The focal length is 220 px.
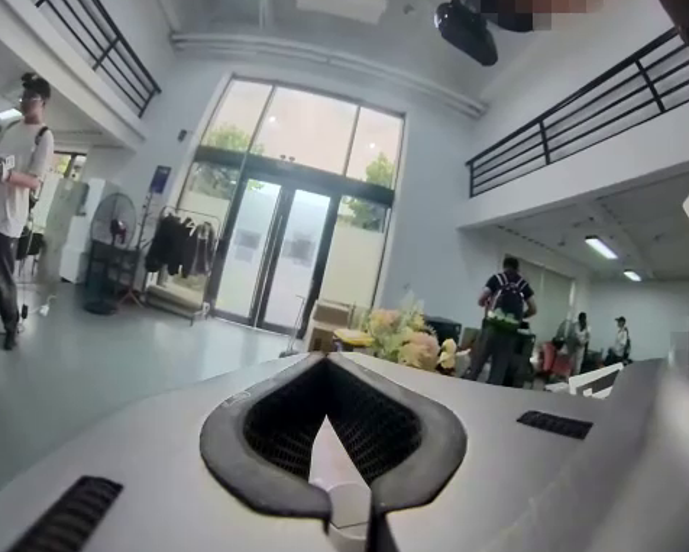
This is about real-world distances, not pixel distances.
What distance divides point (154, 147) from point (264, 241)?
242.2cm

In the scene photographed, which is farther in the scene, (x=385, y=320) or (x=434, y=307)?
(x=434, y=307)

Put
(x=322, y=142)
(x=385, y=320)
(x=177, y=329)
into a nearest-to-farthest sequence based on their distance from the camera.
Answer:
(x=385, y=320)
(x=177, y=329)
(x=322, y=142)

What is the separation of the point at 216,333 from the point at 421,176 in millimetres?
3847

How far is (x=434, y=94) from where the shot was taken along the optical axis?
297.1 cm

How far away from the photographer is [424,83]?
2800 millimetres

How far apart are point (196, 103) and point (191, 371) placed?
12.783 ft

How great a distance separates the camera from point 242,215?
296.7cm

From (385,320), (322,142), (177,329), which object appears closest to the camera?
(385,320)

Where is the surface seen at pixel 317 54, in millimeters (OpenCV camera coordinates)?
(-342, -3575, 2473)

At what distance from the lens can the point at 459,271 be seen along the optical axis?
11.482 feet

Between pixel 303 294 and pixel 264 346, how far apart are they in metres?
0.971

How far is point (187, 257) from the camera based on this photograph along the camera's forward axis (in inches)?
93.25

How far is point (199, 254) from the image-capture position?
2.470 meters

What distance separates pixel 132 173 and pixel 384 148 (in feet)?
13.974

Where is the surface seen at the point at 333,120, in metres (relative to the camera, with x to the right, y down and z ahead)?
(-0.137, -2.666, 3.212)

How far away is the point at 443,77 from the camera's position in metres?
3.048

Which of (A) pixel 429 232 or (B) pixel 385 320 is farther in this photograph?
(A) pixel 429 232

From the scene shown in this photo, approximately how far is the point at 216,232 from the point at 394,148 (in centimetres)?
328.4

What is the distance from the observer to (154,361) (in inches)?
55.52

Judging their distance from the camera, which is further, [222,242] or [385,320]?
[222,242]

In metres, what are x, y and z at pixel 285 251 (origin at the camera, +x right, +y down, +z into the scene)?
(-0.864, -0.356, 3.137)

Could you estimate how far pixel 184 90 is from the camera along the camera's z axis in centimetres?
231.9
